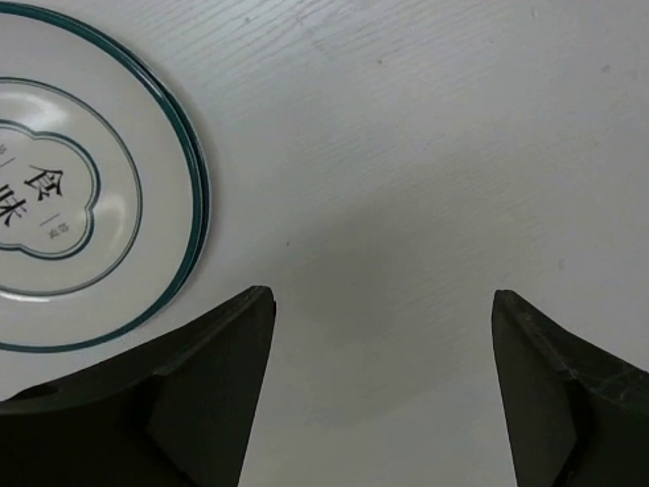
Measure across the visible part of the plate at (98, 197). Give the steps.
Real size ≈ 17.5 cm
Opposite edges: (97, 31), (97, 343)
Size in the image = 343 - 31 = 312 px
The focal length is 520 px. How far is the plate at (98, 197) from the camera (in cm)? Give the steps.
Distance from the camera = focal length · real size / size in the image = 520 · 17.5 / 312 = 29.2 cm
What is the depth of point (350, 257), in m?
0.32
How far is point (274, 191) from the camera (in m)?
0.30
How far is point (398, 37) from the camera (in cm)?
28.4
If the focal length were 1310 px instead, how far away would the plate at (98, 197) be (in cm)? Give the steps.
Distance from the camera = focal length · real size / size in the image = 1310 · 17.5 / 312 = 73.5 cm
